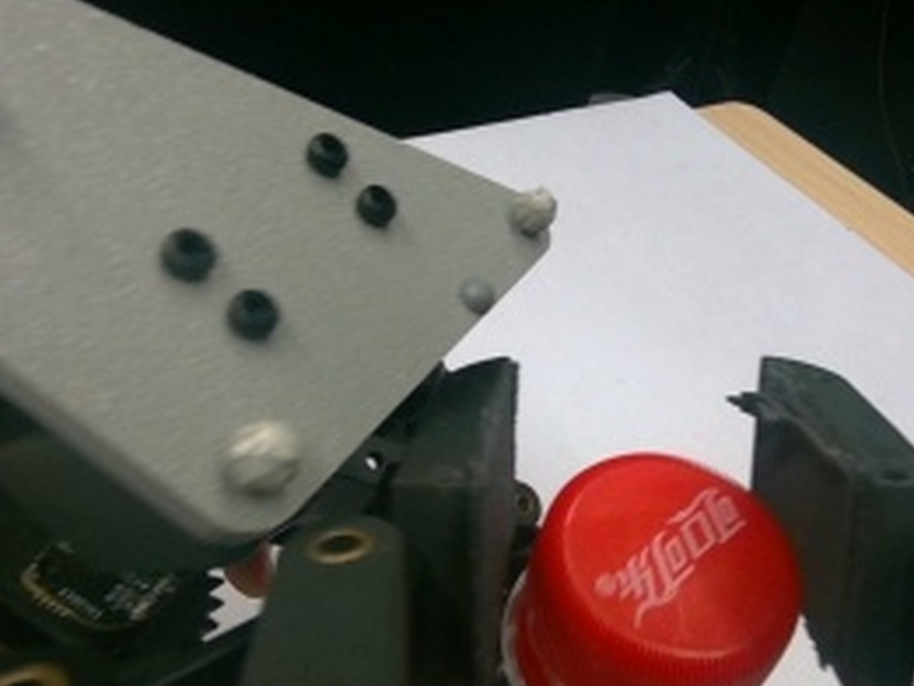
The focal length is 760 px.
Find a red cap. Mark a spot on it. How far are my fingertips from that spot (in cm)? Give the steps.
Where the fingertips would meet: pixel (629, 417), depth ≈ 11.2 cm
Red cap: pixel (656, 603), depth ≈ 7.7 cm
Forward = object depth - fingertip depth = 7.7 - 11.2 = -3.5 cm
Right of the fingertips ≈ 0.0 cm
Down from the fingertips ≈ 1.7 cm
Distance = sqrt(forward^2 + right^2 + down^2) = sqrt((-3.5)^2 + 0.0^2 + 1.7^2) = 3.9 cm
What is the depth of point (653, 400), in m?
0.377
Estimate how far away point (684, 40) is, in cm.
166.6
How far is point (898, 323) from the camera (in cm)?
44.9
